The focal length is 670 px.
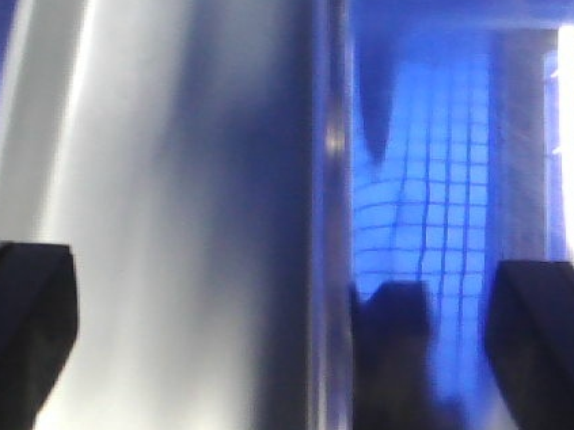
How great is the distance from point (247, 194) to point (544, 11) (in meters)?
0.10

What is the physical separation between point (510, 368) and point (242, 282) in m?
0.09

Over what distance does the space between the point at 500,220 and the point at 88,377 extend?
4.65 inches

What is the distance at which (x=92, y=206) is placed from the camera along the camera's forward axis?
183mm

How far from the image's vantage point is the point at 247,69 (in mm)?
188

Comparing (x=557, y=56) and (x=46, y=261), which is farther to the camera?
(x=557, y=56)

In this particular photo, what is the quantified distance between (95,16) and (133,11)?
11 millimetres

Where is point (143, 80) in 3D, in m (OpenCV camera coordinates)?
(-0.041, -0.038, 0.187)

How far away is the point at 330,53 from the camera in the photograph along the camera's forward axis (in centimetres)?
18.3

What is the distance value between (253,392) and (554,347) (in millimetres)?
103

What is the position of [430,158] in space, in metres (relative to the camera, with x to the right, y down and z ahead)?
(0.041, -0.016, 0.190)

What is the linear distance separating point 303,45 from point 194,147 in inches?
1.64

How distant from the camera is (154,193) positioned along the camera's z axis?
0.18 metres

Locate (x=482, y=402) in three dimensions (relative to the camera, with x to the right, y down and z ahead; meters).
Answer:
(0.052, 0.049, 0.185)

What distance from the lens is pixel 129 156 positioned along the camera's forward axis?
7.29 inches

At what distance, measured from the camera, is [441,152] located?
0.624 feet

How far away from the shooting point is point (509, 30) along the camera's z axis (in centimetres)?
18.9

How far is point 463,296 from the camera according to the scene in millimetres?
187

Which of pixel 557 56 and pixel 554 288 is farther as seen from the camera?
pixel 557 56

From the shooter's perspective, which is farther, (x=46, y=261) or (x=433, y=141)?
(x=433, y=141)

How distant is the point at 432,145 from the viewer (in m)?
0.19
